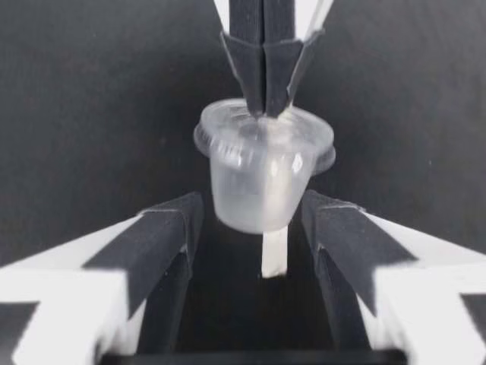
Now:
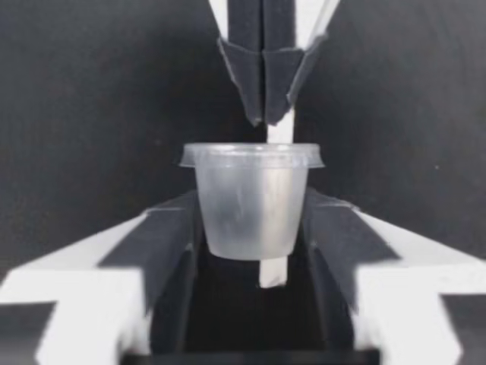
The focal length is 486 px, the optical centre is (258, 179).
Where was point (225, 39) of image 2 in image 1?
[227, 33]
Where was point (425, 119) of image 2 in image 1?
[422, 119]
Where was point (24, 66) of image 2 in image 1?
[35, 71]
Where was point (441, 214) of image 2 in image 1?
[439, 210]
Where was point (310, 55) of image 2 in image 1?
[309, 47]
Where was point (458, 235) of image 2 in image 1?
[456, 230]
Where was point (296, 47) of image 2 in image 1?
[295, 38]
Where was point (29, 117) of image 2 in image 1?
[38, 119]
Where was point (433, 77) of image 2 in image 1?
[429, 79]
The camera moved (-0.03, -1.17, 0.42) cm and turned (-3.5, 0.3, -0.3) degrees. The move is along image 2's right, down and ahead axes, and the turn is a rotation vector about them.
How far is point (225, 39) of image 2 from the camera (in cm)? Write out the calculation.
Same point in image 1: (227, 33)
Lens distortion: small
Without the rotation = (227, 33) rotated by (3.5, -0.3, 0.3) degrees = (225, 0)
Disparity in y = 0 - 39 = -39 px
Pixels from centre = 0 - 179 = -179 px
Depth = (focal length * move down - pixels from centre * move ahead) / disparity = (486 * (-1.17) - (-179) * 0.42) / (-39) = (-568.62 - (-75.18)) / (-39) = -493.44 / (-39) = 12.7 cm
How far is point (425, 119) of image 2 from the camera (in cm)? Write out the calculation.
Same point in image 1: (422, 119)
Lens distortion: small
Without the rotation = (422, 119) rotated by (3.5, -0.3, 0.3) degrees = (421, 90)
Disparity in y = 90 - 119 = -29 px
Pixels from centre = 90 - 179 = -89 px
Depth = (focal length * move down - pixels from centre * move ahead) / disparity = (486 * (-1.17) - (-89) * 0.42) / (-29) = (-568.62 - (-37.38)) / (-29) = -531.24 / (-29) = 18.3 cm
